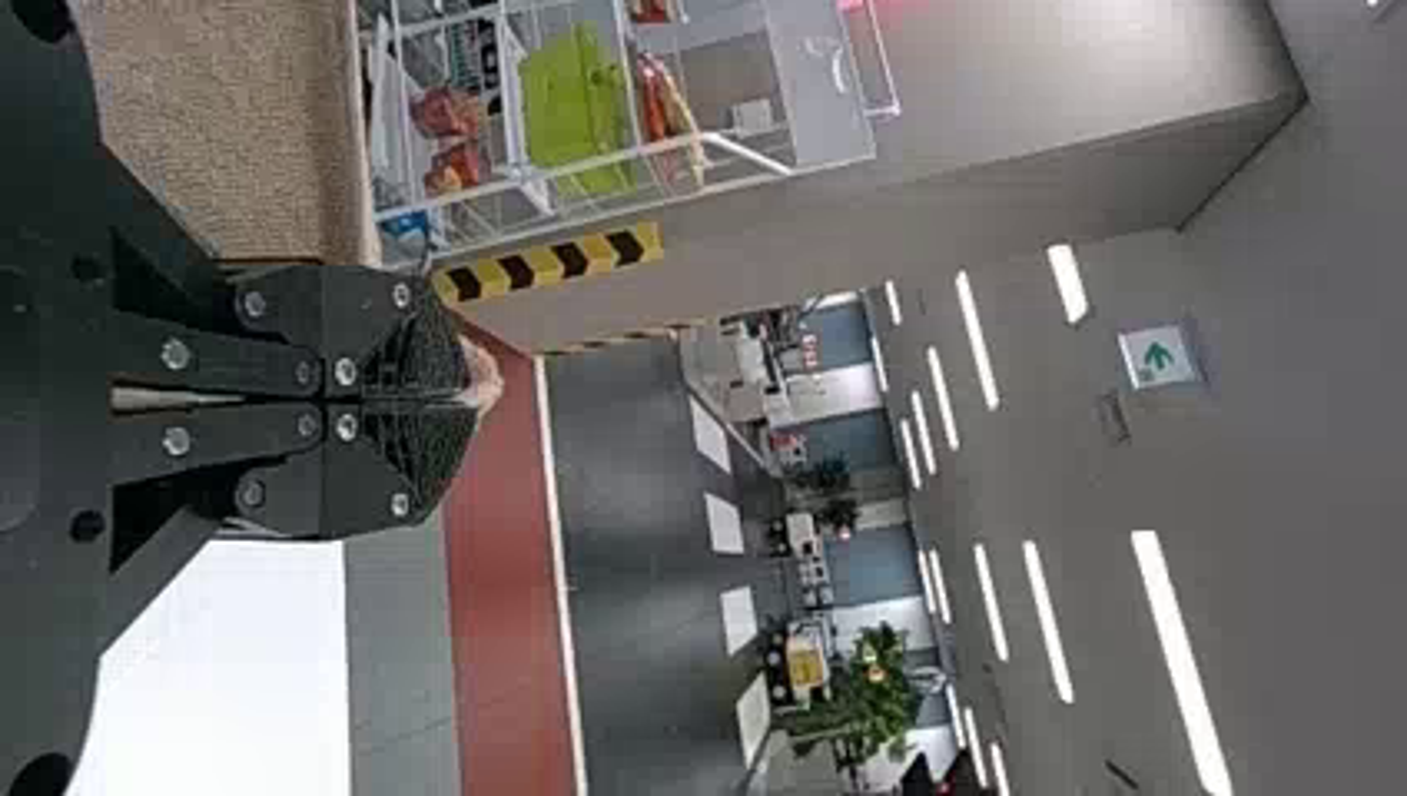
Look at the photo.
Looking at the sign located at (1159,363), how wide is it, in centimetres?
roughly 23.9 centimetres
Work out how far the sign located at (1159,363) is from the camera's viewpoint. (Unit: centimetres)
Maybe 282.1 centimetres.
